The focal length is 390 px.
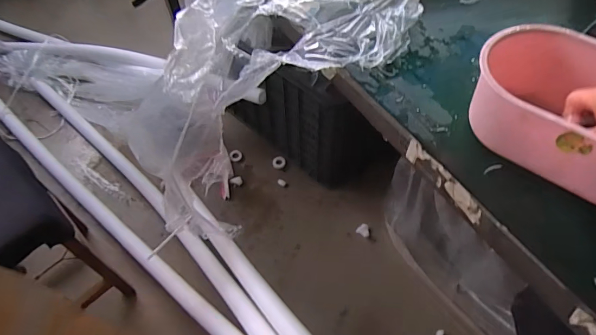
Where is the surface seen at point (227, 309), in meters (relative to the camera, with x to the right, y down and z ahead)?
(-0.156, 0.319, 0.868)

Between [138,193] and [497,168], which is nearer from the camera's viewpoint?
[497,168]

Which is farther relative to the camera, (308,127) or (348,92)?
(308,127)

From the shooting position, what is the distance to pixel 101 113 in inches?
51.84

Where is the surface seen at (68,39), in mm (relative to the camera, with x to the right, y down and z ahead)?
(-908, -507, 1596)

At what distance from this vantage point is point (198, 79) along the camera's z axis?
0.610m

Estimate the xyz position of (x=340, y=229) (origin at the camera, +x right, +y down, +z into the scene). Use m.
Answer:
(0.130, 0.187, 1.167)

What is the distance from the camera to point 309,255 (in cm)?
112.0

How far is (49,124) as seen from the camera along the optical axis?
136.1 cm

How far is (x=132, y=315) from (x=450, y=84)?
38.22 inches

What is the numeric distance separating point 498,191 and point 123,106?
1.230 m

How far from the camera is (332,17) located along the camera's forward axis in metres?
0.572

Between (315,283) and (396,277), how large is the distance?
0.226 meters

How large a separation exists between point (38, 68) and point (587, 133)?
161.6 centimetres

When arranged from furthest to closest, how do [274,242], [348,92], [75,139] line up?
[75,139], [274,242], [348,92]

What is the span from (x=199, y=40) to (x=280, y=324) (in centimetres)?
52.1

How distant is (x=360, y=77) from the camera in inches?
20.42

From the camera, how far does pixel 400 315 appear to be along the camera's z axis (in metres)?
1.018

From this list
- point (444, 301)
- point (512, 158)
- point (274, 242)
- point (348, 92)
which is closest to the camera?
point (512, 158)

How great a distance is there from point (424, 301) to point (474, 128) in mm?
723

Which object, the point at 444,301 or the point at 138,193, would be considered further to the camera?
the point at 138,193

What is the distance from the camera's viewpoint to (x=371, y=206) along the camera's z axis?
1175 mm

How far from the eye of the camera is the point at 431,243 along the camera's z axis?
103.1 cm
